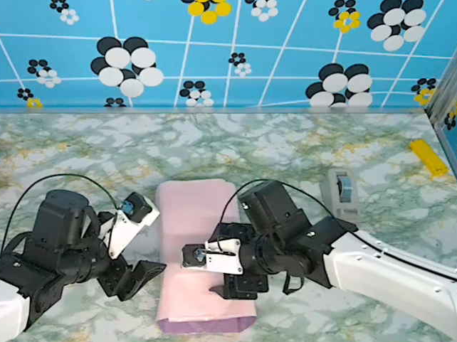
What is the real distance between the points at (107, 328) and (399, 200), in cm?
64.1
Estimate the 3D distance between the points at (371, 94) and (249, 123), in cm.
30.0
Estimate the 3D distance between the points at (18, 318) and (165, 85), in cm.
76.0
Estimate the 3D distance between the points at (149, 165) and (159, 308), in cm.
35.2
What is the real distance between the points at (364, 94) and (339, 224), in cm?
67.8
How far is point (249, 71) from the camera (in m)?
1.191
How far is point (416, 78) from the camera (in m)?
1.204
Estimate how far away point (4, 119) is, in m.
1.212
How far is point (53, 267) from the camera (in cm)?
65.5
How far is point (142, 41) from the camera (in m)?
1.131
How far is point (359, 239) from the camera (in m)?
0.614
